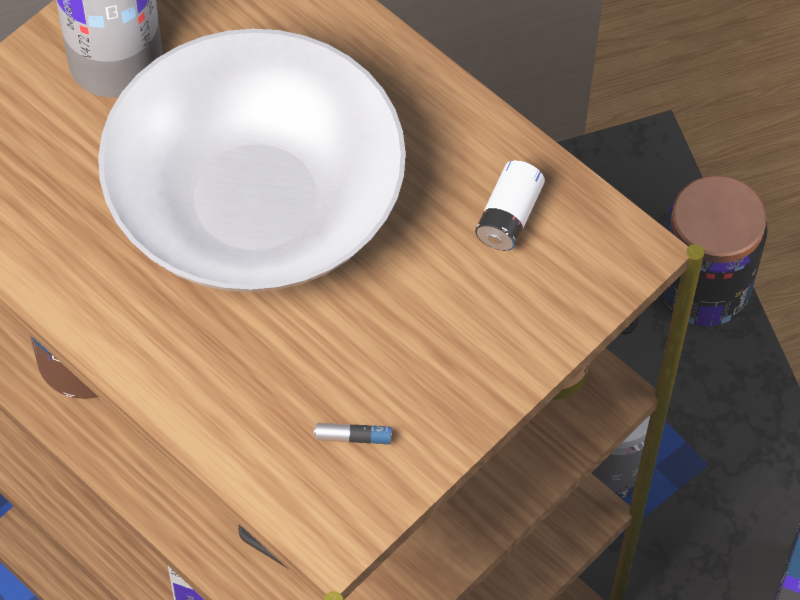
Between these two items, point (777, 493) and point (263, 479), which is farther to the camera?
point (777, 493)

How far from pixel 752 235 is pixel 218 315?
0.707 m

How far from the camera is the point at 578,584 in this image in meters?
2.048

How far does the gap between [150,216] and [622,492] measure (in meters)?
0.691

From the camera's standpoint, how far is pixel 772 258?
3.308m

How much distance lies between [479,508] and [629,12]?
1.934 metres

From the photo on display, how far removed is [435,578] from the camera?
163.3cm

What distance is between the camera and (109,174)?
1.500 metres

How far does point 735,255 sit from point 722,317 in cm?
10.2

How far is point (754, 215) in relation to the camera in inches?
82.40

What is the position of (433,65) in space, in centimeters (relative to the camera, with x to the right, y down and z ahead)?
(2.1, -14.9, 159.3)

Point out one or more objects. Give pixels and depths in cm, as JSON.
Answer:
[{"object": "battery", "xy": [509, 205], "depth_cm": 151.4}, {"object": "jar", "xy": [725, 244], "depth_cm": 207.9}]

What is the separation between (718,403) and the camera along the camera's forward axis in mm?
2146

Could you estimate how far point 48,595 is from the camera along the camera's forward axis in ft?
6.689

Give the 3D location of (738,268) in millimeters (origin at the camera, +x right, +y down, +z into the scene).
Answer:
(282, -26, 2093)

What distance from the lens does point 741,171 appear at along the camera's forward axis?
337.2 cm

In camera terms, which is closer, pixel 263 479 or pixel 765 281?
pixel 263 479
